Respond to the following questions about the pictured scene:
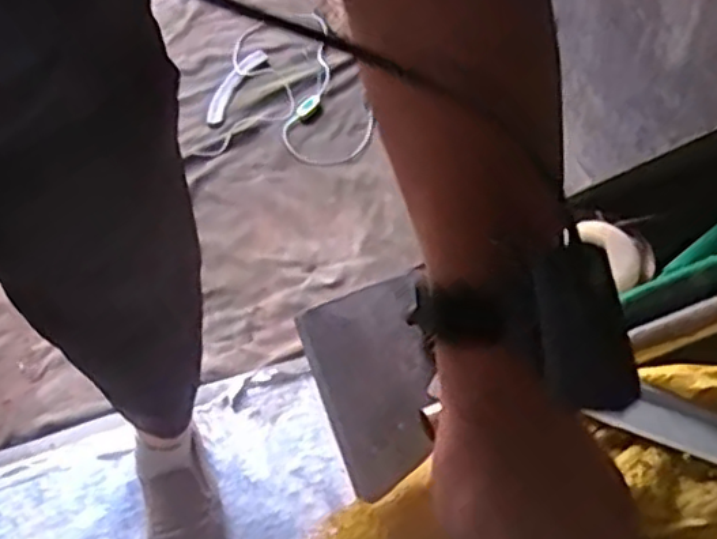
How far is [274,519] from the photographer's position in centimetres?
108.6

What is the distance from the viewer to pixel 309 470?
1.111 m

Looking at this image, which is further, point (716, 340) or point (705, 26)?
point (705, 26)

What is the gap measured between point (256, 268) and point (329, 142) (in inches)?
11.21

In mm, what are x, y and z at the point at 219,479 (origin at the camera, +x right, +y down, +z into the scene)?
(-193, 290, 1115)

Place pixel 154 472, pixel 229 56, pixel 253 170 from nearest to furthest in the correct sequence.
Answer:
1. pixel 154 472
2. pixel 253 170
3. pixel 229 56

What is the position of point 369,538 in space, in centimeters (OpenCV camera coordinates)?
(0.5, 14.3, 43.6)

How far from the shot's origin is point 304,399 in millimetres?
1165

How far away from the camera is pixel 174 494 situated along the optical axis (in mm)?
1051

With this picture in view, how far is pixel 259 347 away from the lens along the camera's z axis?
1.225m

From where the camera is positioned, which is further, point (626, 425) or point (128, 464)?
point (128, 464)

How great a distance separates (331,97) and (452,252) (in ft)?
3.836

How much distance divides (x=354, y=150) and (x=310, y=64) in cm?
21.7

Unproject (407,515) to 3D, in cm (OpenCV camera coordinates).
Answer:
(2.6, 13.2, 44.2)

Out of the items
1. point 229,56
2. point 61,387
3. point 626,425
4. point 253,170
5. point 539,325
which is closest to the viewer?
point 539,325

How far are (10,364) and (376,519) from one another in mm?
933

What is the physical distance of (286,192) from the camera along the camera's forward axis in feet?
4.551

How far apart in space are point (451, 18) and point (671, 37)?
666 mm

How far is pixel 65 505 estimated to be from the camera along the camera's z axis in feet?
3.551

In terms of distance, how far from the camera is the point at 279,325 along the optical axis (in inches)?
48.52

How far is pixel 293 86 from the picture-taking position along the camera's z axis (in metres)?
1.522

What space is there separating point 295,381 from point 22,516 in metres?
0.414

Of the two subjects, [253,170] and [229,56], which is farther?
[229,56]
